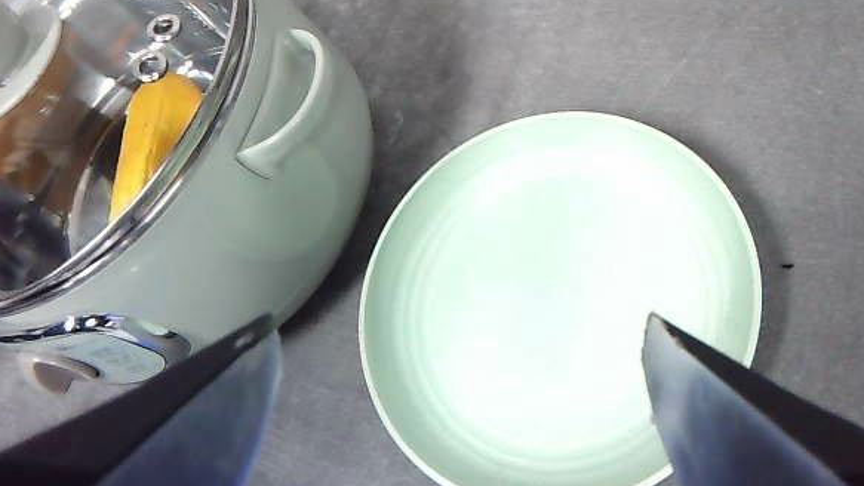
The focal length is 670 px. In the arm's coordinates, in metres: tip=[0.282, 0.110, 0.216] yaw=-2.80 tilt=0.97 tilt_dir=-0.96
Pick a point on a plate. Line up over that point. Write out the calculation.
Plate: pixel (562, 295)
Spot straight below the gripper: (615, 482)
Offset right in the image ~ -0.018 m
Offset up in the image ~ 0.092 m
Image right, in the arm's axes = (cos(yaw), sin(yaw)) = (cos(-2.80), sin(-2.80)) = (-0.942, -0.335)
Image up, in the arm's axes = (-sin(yaw), cos(yaw)) = (0.335, -0.942)
Move = offset right * image right + offset up * image up = -0.018 * (-0.942, -0.335) + 0.092 * (0.335, -0.942) = (0.048, -0.081) m
New position = tip + move = (0.282, 0.110) + (0.048, -0.081) = (0.330, 0.029) m
Length of the move = sqrt(0.048**2 + (-0.081)**2) = 0.094 m
Lined up before moving (within 0.02 m)? 0.094 >= 0.02, so no
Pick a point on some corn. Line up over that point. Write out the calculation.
Corn: pixel (151, 138)
Spot straight below the gripper: (615, 482)
Offset right in the image ~ -0.239 m
Offset up in the image ~ 0.190 m
Image right, in the arm's axes = (cos(yaw), sin(yaw)) = (cos(-2.80), sin(-2.80)) = (-0.942, -0.335)
Image up, in the arm's axes = (-sin(yaw), cos(yaw)) = (0.335, -0.942)
Move = offset right * image right + offset up * image up = -0.239 * (-0.942, -0.335) + 0.190 * (0.335, -0.942) = (0.289, -0.099) m
New position = tip + move = (0.282, 0.110) + (0.289, -0.099) = (0.571, 0.011) m
Length of the move = sqrt(0.289**2 + (-0.099)**2) = 0.305 m
Lined up before moving (within 0.02 m)? 0.305 >= 0.02, so no
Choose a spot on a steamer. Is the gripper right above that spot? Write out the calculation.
Steamer: pixel (260, 206)
Spot straight below the gripper: (615, 482)
Offset right in the image ~ -0.148 m
Offset up in the image ~ 0.122 m
Image right, in the arm's axes = (cos(yaw), sin(yaw)) = (cos(-2.80), sin(-2.80)) = (-0.942, -0.335)
Image up, in the arm's axes = (-sin(yaw), cos(yaw)) = (0.335, -0.942)
Move = offset right * image right + offset up * image up = -0.148 * (-0.942, -0.335) + 0.122 * (0.335, -0.942) = (0.180, -0.065) m
New position = tip + move = (0.282, 0.110) + (0.180, -0.065) = (0.462, 0.045) m
Length of the move = sqrt(0.180**2 + (-0.065)**2) = 0.191 m
Lined up (within 0.02 m)? 0.191 >= 0.02, so no
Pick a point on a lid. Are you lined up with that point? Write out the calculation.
Lid: pixel (126, 88)
Spot straight below the gripper: (615, 482)
Offset right in the image ~ -0.284 m
Offset up in the image ~ 0.247 m
Image right, in the arm's axes = (cos(yaw), sin(yaw)) = (cos(-2.80), sin(-2.80)) = (-0.942, -0.335)
Image up, in the arm's axes = (-sin(yaw), cos(yaw)) = (0.335, -0.942)
Move = offset right * image right + offset up * image up = -0.284 * (-0.942, -0.335) + 0.247 * (0.335, -0.942) = (0.350, -0.138) m
New position = tip + move = (0.282, 0.110) + (0.350, -0.138) = (0.632, -0.028) m
Length of the move = sqrt(0.350**2 + (-0.138)**2) = 0.376 m
Lined up (within 0.02 m)? 0.376 >= 0.02, so no
